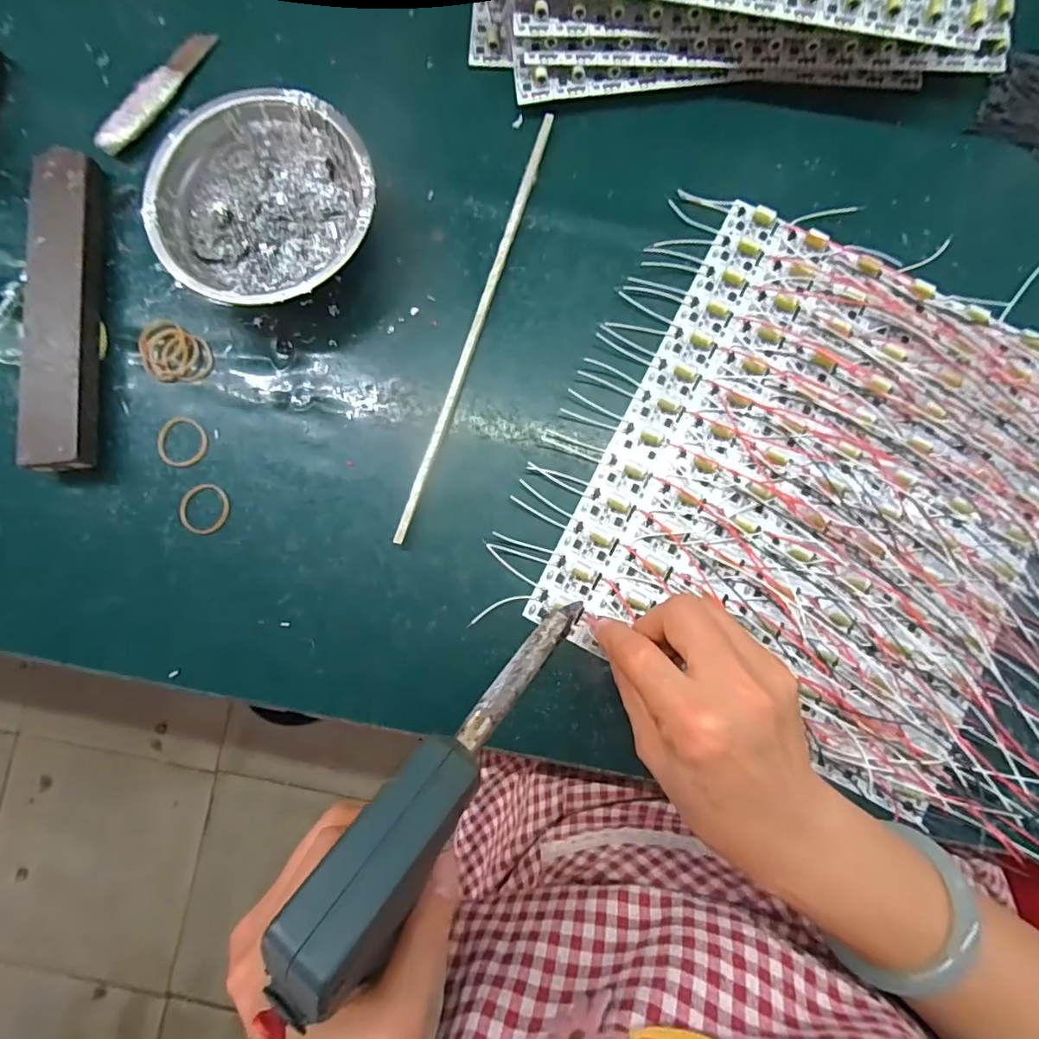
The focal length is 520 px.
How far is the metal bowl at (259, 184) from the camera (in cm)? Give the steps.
Opposite edges: (141, 199), (376, 199)
Actual size parallel to the image plane ~ 13.9 cm
Size in pixels = 376 - 141 = 235 px
Distance from the camera = focal length * actual size / size in pixels = 520 * 13.9 / 235 = 30.8 cm
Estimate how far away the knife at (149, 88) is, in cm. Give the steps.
Opposite edges: (205, 33), (103, 152)
Actual size parallel to the image plane ~ 10.0 cm
Size in pixels = sqrt((205 - 103)**2 + (152 - 33)**2) = 157 px
Distance from the camera = focal length * actual size / size in pixels = 520 * 10.0 / 157 = 33.1 cm
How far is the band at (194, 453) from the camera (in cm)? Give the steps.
Opposite edges: (156, 442), (209, 442)
Actual size parallel to the image plane ~ 3.2 cm
Size in pixels = 209 - 156 = 53 px
Distance from the camera = focal length * actual size / size in pixels = 520 * 3.2 / 53 = 31.4 cm
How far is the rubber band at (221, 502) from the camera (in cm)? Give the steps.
Opposite edges: (204, 483), (204, 536)
Actual size parallel to the image plane ~ 3.2 cm
Size in pixels = 536 - 483 = 53 px
Distance from the camera = focal length * actual size / size in pixels = 520 * 3.2 / 53 = 31.4 cm
